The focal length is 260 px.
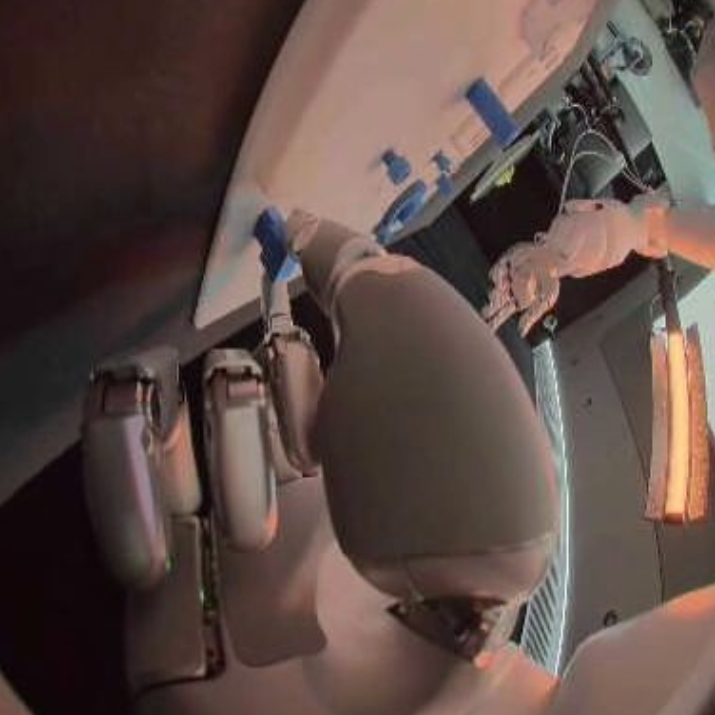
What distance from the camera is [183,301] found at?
12.9 centimetres

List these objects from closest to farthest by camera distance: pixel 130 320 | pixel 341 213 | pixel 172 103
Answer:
1. pixel 172 103
2. pixel 130 320
3. pixel 341 213

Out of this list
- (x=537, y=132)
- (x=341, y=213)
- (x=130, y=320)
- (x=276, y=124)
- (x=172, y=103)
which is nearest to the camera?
(x=172, y=103)

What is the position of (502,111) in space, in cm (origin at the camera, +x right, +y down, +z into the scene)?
(8.9, -11.3, 10.9)

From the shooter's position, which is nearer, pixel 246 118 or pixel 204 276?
pixel 246 118

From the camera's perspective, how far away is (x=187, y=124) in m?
0.053

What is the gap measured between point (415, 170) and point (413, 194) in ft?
0.135

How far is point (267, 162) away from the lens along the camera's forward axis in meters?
0.077

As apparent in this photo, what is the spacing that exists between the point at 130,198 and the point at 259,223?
6.9 centimetres

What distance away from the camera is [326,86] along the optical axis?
5.9cm

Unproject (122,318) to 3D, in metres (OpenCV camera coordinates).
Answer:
(-0.115, -0.012, 0.093)

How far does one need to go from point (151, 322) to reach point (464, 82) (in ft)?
0.704

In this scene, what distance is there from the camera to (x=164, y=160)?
2.23 inches

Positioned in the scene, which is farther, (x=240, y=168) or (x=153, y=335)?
(x=153, y=335)

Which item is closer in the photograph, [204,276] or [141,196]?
[141,196]

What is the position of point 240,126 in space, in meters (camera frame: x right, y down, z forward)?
(-0.041, -0.065, 0.069)

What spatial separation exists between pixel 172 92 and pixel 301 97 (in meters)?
0.039

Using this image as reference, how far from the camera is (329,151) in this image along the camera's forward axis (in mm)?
91

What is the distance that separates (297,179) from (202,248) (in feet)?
0.188

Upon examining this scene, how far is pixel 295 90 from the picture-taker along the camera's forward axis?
2.36 inches

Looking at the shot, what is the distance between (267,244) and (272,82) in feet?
0.223

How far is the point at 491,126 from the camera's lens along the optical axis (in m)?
0.115

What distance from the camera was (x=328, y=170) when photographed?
10.3 cm
